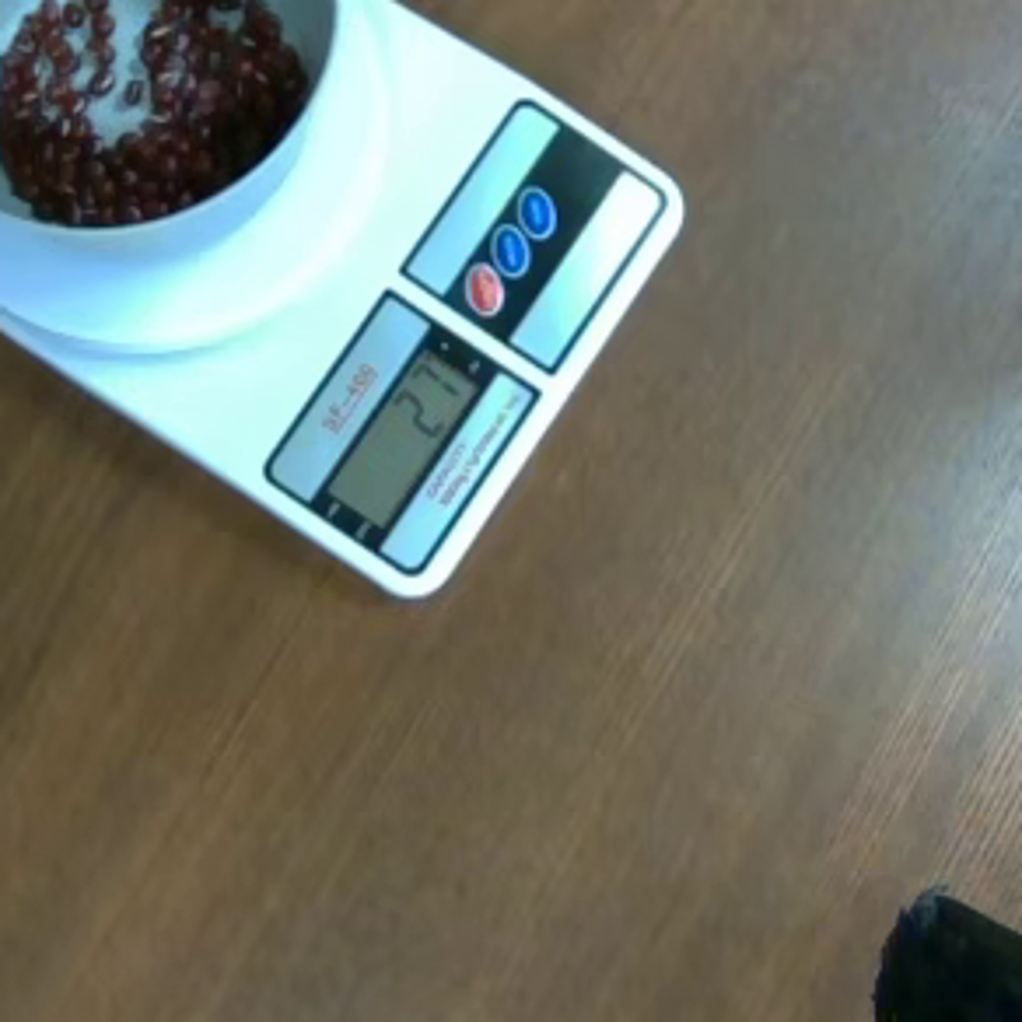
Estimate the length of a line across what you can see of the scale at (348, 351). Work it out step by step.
Real size ≈ 15.2 cm
Opposite edges: (143, 424), (415, 16)
Size in pixels = √((415 - 143)² + (424 - 16)²) = 490 px
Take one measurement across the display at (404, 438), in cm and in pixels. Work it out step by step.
Real size ≈ 5.1 cm
Opposite edges: (356, 510), (453, 368)
Size in pixels = √((453 - 356)² + (510 - 368)²) = 172 px
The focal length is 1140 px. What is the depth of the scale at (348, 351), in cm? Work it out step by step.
Depth = focal length × real size / size in pixels = 1140 × 15.2 / 490 = 35.4 cm
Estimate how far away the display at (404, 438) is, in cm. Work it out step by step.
Depth = focal length × real size / size in pixels = 1140 × 5.1 / 172 = 33.8 cm
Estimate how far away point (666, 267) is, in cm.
35.8
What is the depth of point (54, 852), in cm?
33.9
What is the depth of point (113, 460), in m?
0.36
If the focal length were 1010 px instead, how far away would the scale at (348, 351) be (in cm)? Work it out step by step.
Depth = focal length × real size / size in pixels = 1010 × 15.2 / 490 = 31.3 cm
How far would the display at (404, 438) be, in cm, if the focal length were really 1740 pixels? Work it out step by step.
Depth = focal length × real size / size in pixels = 1740 × 5.1 / 172 = 51.6 cm
